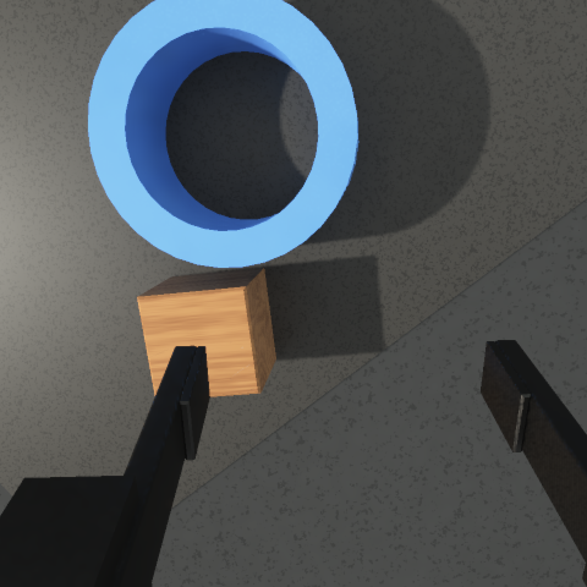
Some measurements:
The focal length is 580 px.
Query: Find the distance between the surface at [571, 137] and the camera.
Result: I'd say 26.0 cm.
Query: How far forward along the gripper's axis does the roll of tape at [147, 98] sit relative to the gripper's fingertips?
Result: 14.8 cm along the approach axis.
Query: wrist camera: gripper needs up or down to point at the surface at [571, 137]?
Result: Up, in the camera frame.
Query: Tell me the along-axis distance from the gripper's tips to the block.
Result: 11.1 cm along the approach axis.
